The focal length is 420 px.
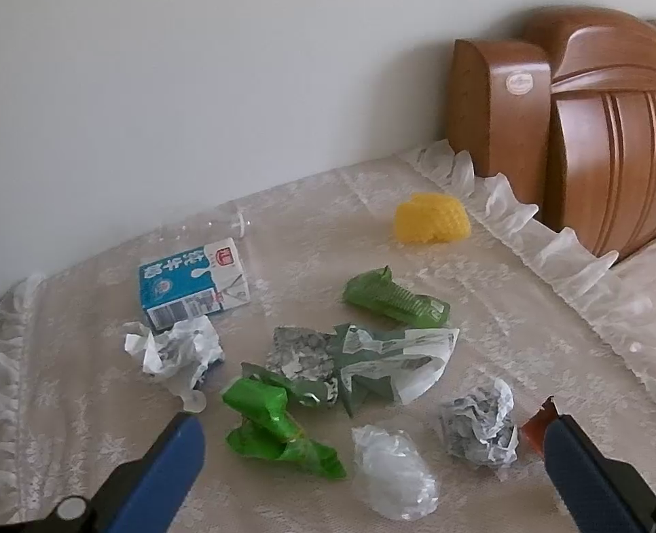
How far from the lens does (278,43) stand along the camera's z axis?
0.461 metres

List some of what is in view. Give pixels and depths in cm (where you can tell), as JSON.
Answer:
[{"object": "clear plastic wad", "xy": [395, 471]}, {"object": "yellow foam net", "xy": [432, 216]}, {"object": "blue milk carton", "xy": [195, 284], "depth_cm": 38.4}]

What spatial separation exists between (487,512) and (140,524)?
0.839ft

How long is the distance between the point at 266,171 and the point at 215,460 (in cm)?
38.4

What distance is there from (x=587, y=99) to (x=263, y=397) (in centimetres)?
67.1

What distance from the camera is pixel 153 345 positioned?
32.8 cm

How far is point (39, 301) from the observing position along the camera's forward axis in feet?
1.475

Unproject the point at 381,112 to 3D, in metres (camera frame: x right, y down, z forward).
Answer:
(0.073, -0.223, 0.572)

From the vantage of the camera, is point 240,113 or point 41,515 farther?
point 240,113

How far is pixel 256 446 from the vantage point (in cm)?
26.6

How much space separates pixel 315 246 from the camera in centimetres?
47.3

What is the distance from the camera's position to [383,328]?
377mm

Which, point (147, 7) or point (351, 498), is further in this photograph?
point (147, 7)

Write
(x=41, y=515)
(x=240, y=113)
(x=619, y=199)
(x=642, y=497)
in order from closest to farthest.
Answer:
(x=642, y=497) < (x=41, y=515) < (x=240, y=113) < (x=619, y=199)

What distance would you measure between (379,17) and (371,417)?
1.591 ft

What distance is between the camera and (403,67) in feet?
1.771

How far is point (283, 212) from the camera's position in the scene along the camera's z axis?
52.6 cm

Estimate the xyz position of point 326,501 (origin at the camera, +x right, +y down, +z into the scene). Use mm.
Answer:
(-4, 164, 261)
